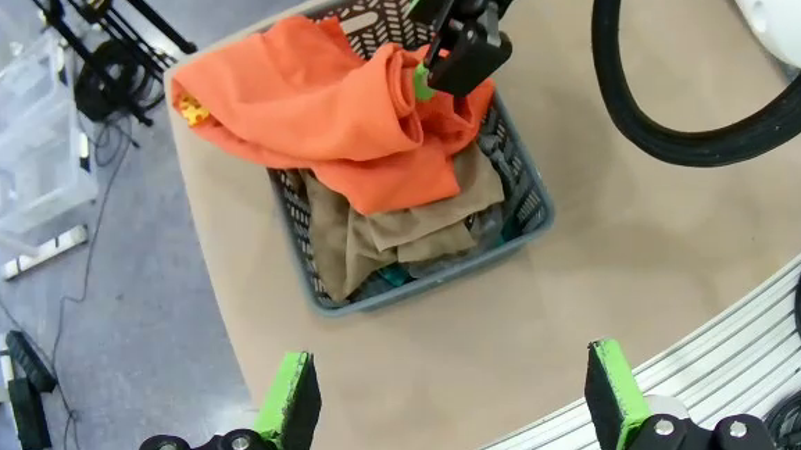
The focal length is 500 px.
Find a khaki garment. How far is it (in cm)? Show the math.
Location: (406, 229)
Edges: (310, 238), (478, 211)
Apparent span = sqrt((478 - 310)^2 + (238 - 211)^2) = 170 px
Physical span ≈ 15.8 cm
Distance from the camera = focal length * physical span / apparent span = 500 * 15.8 / 170 = 46.5 cm
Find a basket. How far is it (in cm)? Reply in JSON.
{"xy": [371, 17], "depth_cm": 53.4}
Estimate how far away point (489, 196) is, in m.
0.442
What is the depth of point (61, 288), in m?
1.423
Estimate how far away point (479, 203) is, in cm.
43.8
